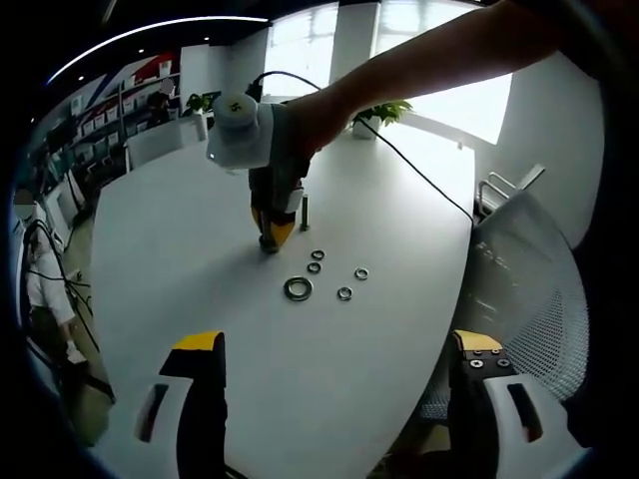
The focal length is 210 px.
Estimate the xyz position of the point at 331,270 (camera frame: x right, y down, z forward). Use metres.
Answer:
(0.001, 0.035, 0.279)

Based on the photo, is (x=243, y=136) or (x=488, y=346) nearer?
(x=488, y=346)

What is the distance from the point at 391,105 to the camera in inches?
32.18

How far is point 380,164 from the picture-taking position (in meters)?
0.663

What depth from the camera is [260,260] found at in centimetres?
27.8

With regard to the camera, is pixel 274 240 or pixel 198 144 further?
pixel 198 144

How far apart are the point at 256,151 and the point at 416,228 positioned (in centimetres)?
32.1

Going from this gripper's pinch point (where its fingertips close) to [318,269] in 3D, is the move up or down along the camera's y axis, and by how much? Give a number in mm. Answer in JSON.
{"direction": "up", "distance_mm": 25}

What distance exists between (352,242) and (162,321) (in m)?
0.293

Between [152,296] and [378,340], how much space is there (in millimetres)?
291

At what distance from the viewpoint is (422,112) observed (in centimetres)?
195.0

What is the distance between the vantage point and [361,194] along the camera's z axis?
464 mm

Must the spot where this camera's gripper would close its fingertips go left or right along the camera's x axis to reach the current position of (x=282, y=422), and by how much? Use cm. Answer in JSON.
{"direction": "left", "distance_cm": 4.6}

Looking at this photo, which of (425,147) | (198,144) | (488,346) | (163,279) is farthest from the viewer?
(425,147)

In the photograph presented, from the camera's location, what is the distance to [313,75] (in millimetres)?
2404

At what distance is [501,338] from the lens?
0.206m

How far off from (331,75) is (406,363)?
3.255 m

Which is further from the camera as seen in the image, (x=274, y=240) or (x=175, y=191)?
(x=175, y=191)

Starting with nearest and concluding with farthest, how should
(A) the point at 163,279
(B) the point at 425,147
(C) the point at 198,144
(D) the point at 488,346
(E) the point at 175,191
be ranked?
(D) the point at 488,346
(A) the point at 163,279
(E) the point at 175,191
(C) the point at 198,144
(B) the point at 425,147

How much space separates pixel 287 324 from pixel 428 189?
21.06 inches

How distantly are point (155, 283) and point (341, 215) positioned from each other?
1.092ft

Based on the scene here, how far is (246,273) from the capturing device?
258 mm

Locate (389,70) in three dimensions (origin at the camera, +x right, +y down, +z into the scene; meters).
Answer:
(0.060, -0.180, 0.157)

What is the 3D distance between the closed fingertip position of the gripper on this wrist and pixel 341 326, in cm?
10.7

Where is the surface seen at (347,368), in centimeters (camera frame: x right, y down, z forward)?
(1.6, 12.2, 18.1)

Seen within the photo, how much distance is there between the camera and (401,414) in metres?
0.143

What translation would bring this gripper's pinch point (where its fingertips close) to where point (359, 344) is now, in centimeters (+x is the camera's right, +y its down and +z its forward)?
(2.6, 4.7, 8.7)
